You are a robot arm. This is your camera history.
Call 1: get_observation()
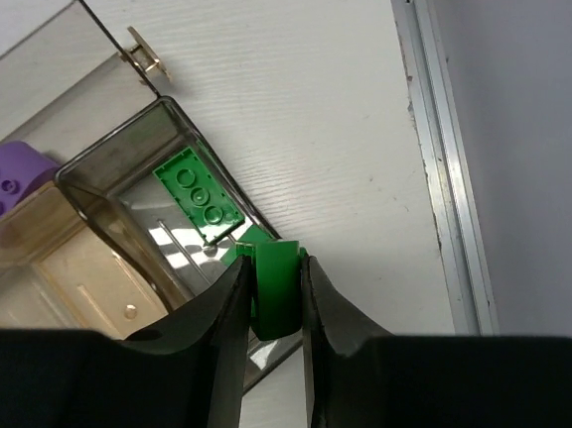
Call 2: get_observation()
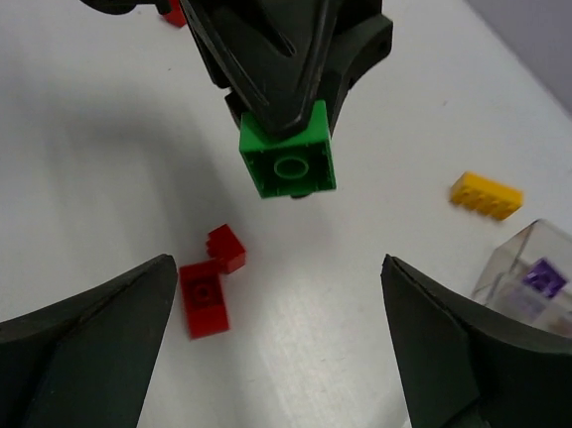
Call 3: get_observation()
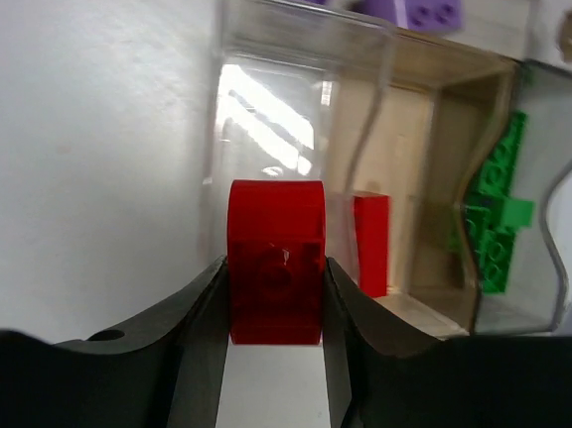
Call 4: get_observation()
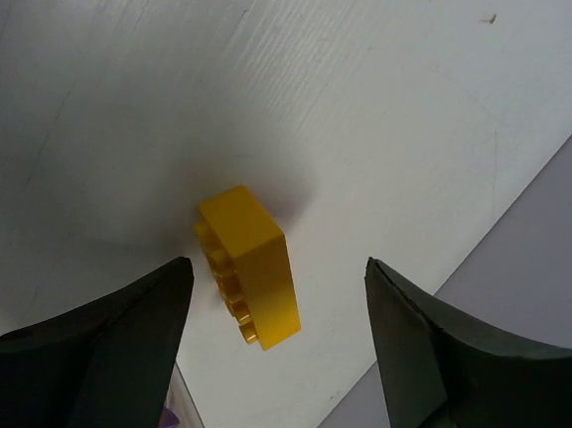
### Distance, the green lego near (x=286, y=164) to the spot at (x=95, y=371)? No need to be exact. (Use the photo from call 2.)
around 10 cm

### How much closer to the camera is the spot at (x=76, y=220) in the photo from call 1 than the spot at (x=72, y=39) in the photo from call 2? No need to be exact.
19 cm

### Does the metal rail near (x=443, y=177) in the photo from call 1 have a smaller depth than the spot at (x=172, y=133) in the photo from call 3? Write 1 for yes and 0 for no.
0

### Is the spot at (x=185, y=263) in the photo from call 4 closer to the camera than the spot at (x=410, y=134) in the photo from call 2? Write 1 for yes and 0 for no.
1

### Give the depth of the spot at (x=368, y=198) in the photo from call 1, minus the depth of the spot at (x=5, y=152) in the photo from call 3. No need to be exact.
8 cm

